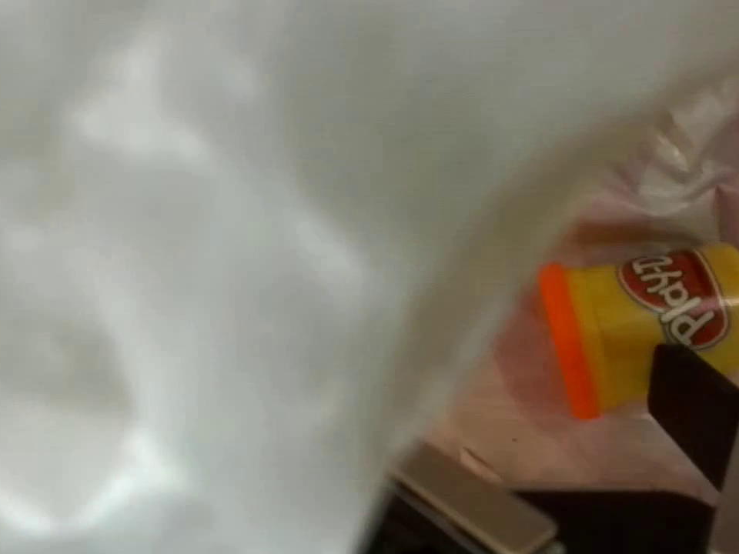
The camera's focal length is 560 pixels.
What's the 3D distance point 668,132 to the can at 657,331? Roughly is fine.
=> 6 cm
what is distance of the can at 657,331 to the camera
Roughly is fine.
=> 14 cm
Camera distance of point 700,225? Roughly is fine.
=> 16 cm
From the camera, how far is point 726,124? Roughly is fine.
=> 15 cm
